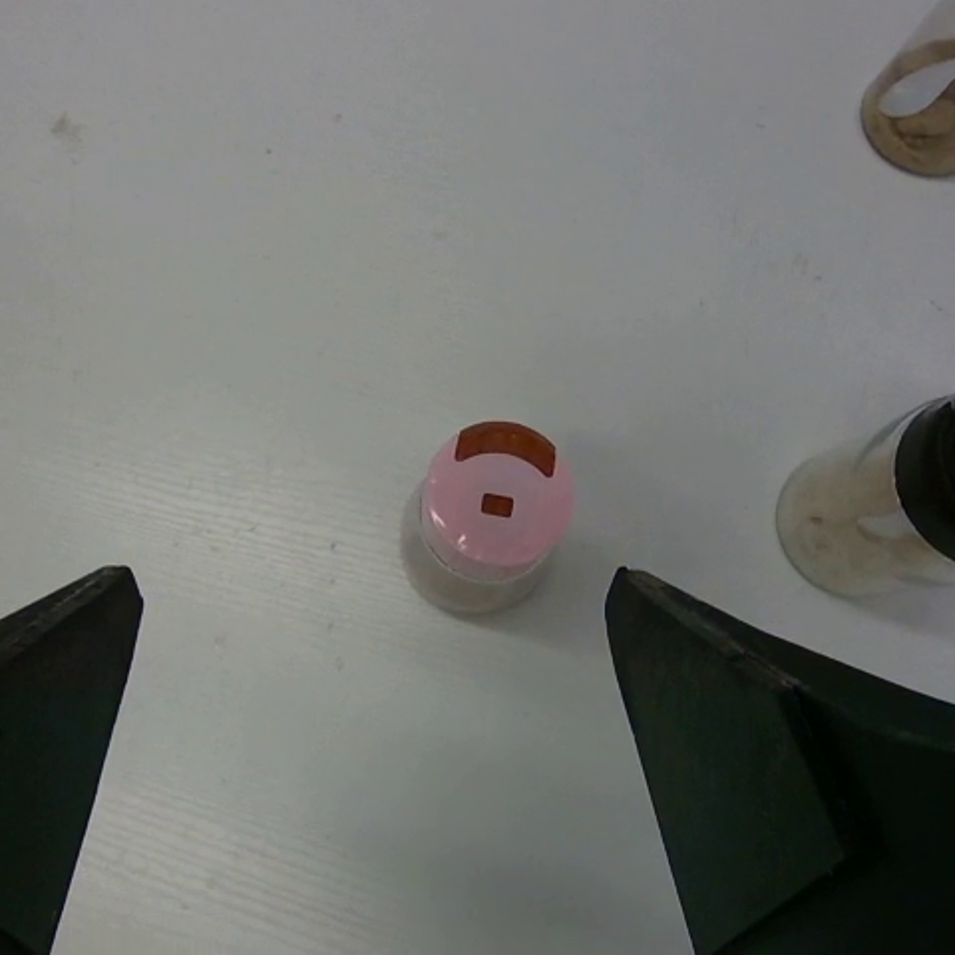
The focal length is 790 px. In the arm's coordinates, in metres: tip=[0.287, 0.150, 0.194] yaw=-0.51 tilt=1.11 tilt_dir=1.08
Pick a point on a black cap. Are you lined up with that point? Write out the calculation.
Black cap: at (910, 498)
Where the gripper would land if lowered straight down: (389, 635)
Offset right in the picture ≈ 0.170 m
Offset up in the picture ≈ 0.038 m
Picture right, in the arm's axes = (cos(yaw), sin(yaw)) = (cos(-0.51), sin(-0.51)) = (0.873, -0.488)
Picture up, in the arm's axes = (-sin(yaw), cos(yaw)) = (0.488, 0.873)
Move = offset right × picture right + offset up × picture up = 0.170 × (0.873, -0.488) + 0.038 × (0.488, 0.873) = (0.167, -0.050) m
Target = tip + move = (0.287, 0.150) + (0.167, -0.050) = (0.454, 0.100) m
Length of the move = √(0.167² + (-0.050)²) = 0.174 m
Lined up (within 0.02 m)? 0.174 ≥ 0.02, so no
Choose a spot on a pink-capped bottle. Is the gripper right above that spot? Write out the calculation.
Pink-capped bottle: at (494, 514)
Where the gripper would land if lowered straight down: (389, 635)
Offset right in the picture ≈ 0.034 m
Offset up in the picture ≈ 0.032 m
Picture right, in the arm's axes = (cos(yaw), sin(yaw)) = (cos(-0.51), sin(-0.51)) = (0.873, -0.488)
Picture up, in the arm's axes = (-sin(yaw), cos(yaw)) = (0.488, 0.873)
Move = offset right × picture right + offset up × picture up = 0.034 × (0.873, -0.488) + 0.032 × (0.488, 0.873) = (0.045, 0.011) m
Target = tip + move = (0.287, 0.150) + (0.045, 0.011) = (0.332, 0.161) m
Length of the move = √(0.045² + 0.011²) = 0.046 m
Lined up (within 0.02 m)? 0.046 ≥ 0.02, so no
